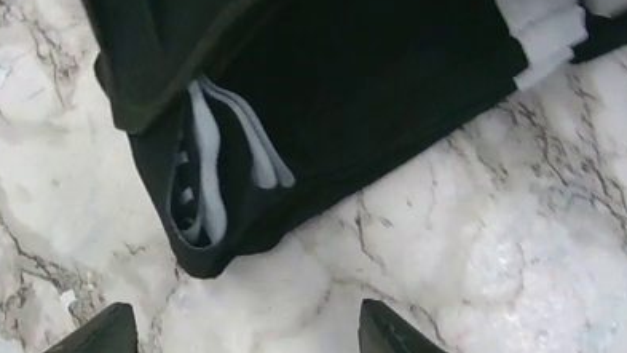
Measured against the claw, the black fabric at column 378, row 58 lies right.
For the fingertips to be even with the black fabric at column 378, row 58, the arm must advance 0.093 m.
